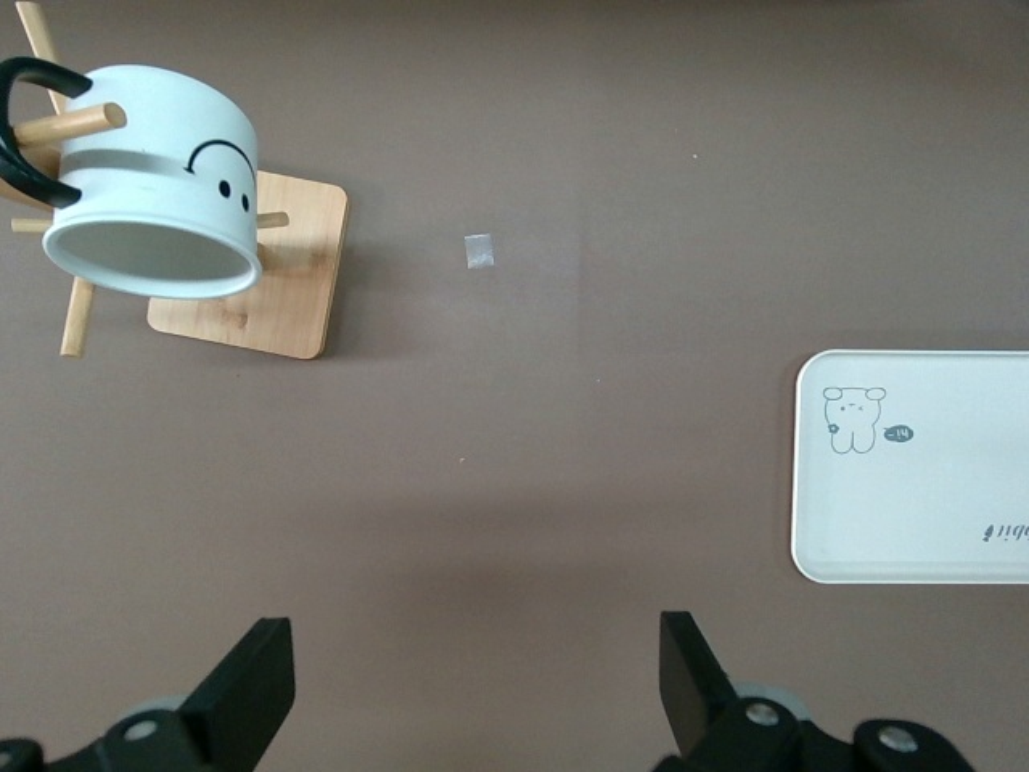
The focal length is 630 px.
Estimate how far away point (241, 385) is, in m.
0.577
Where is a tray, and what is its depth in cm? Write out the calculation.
Pixel: (909, 438)
Opposite edges: (910, 351), (910, 581)
Size in pixels = 581 − 351 = 230 px
Actual size ≈ 21.7 cm
Depth = focal length × actual size / size in pixels = 630 × 21.7 / 230 = 59.4 cm
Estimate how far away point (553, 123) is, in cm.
56.8
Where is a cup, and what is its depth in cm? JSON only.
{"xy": [151, 200], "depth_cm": 28.1}
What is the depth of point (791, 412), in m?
0.581
